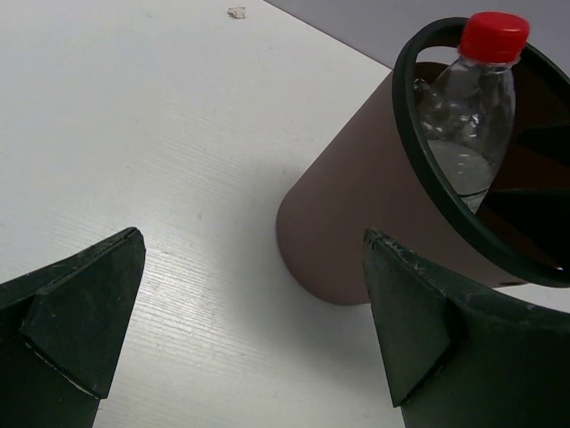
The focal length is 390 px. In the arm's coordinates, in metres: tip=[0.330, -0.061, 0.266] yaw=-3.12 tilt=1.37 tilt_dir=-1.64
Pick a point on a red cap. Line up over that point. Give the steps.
Red cap: pixel (495, 36)
Where the gripper would land: (153, 325)
Error right in the picture: about 0.119 m
Error up in the picture: about 0.114 m
Picture right, in the arm's axes = (cos(yaw), sin(yaw)) = (cos(-3.12), sin(-3.12)) = (-1.000, -0.022)
Picture up, in the arm's axes = (-sin(yaw), cos(yaw)) = (0.022, -1.000)
Move = error right * picture right + error up * picture up = 0.119 * (-1.000, -0.022) + 0.114 * (0.022, -1.000) = (-0.116, -0.117) m
Target = tip + move = (0.330, -0.061) + (-0.116, -0.117) = (0.214, -0.178) m
Length of the move = sqrt((-0.116)^2 + (-0.117)^2) = 0.165 m
Lined up before the move (within 0.02 m)? 0.165 >= 0.02, so no
